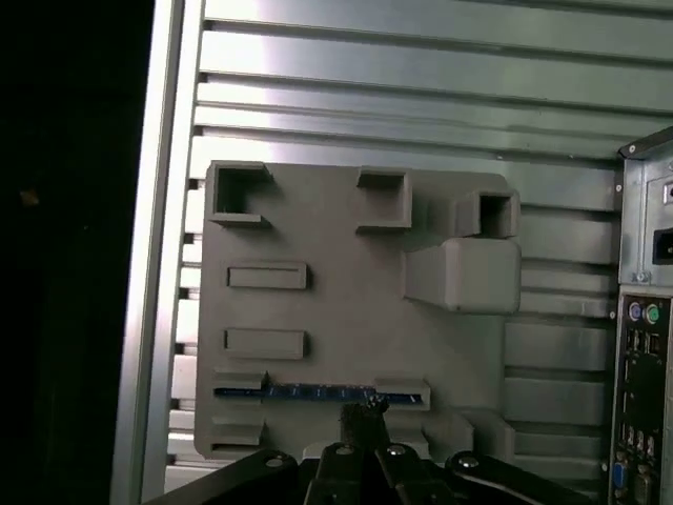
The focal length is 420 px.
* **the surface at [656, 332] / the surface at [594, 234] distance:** 0.08 meters.
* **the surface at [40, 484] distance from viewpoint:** 1.03 meters.
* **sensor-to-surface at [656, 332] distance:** 0.26 meters.
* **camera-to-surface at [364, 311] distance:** 0.29 meters.
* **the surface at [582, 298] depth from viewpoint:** 0.31 meters.
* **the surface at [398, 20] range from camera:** 0.31 meters.
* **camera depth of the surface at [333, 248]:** 0.29 meters.
